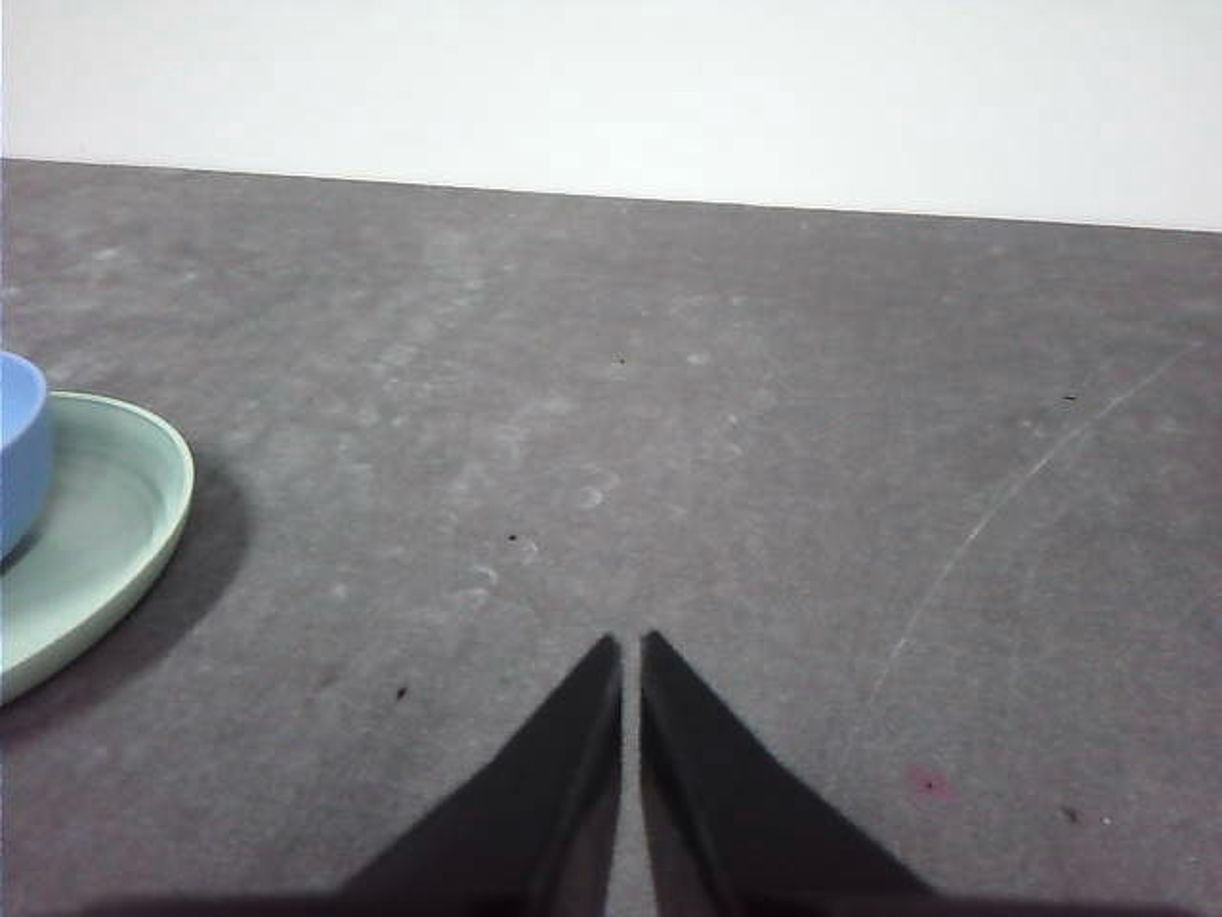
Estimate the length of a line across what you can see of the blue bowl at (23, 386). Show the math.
Actual size ≈ 6.3 cm
Edge pixels: (25, 360), (25, 533)
Apparent size = 533 - 360 = 173 px
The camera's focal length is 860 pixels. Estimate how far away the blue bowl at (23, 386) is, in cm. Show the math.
Depth = focal length × actual size / apparent size = 860 × 6.3 / 173 = 31.3 cm
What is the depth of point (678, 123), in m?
0.660
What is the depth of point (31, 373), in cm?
30.7
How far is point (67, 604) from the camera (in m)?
0.295
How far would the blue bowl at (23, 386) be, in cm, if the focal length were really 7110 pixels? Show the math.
Depth = focal length × actual size / apparent size = 7110 × 6.3 / 173 = 258.9 cm
